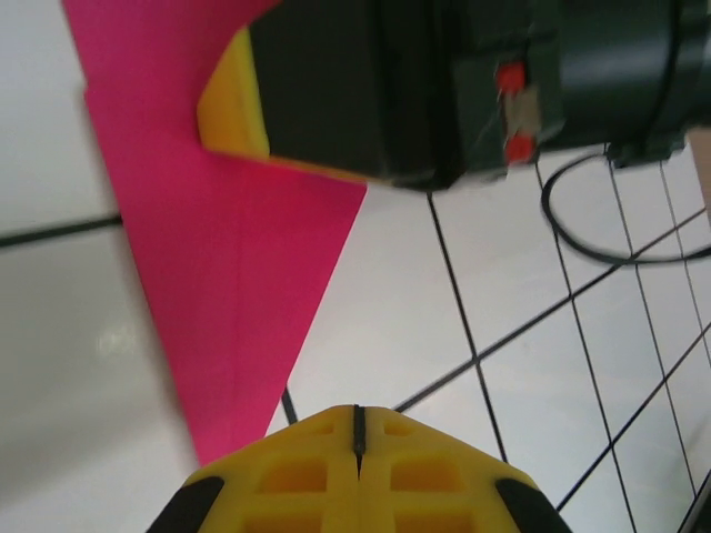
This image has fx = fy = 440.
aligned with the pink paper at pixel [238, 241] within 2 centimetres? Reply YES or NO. NO.
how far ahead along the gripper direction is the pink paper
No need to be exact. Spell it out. Seven centimetres.
